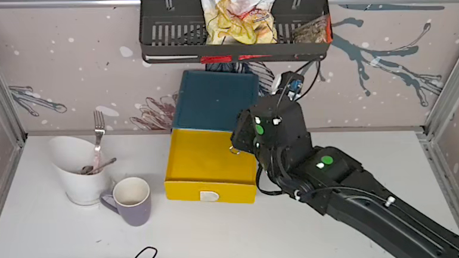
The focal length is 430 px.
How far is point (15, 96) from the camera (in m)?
1.192
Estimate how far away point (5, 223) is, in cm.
105.6
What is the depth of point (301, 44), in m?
0.908
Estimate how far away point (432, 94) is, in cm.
121.1
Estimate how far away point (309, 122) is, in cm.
125.3
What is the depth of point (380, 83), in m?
1.184
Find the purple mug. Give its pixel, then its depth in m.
(131, 196), 1.015 m
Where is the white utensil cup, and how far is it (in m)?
(73, 158), 1.053 m
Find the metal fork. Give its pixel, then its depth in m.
(99, 119), 1.040 m
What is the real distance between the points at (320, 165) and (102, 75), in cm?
74.7
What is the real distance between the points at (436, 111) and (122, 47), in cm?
87.5
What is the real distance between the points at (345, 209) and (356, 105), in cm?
76.6
